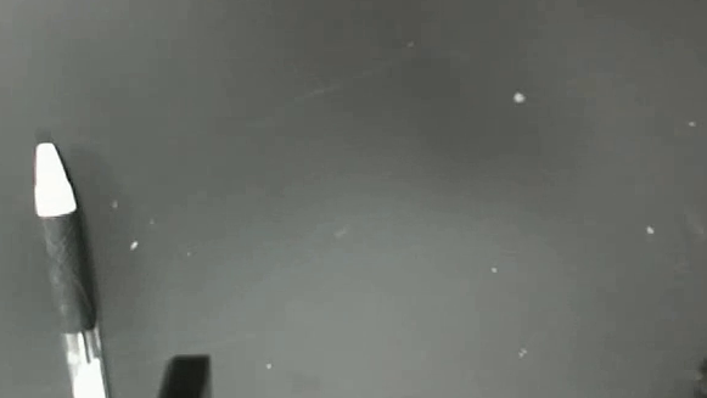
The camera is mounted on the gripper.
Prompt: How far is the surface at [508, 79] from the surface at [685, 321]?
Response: 99 mm.

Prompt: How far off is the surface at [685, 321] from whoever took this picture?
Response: 291 mm.

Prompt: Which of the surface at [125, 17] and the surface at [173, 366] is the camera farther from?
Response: The surface at [125, 17].

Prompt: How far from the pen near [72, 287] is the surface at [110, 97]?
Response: 56 mm.

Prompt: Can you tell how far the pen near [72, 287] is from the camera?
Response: 257 mm.

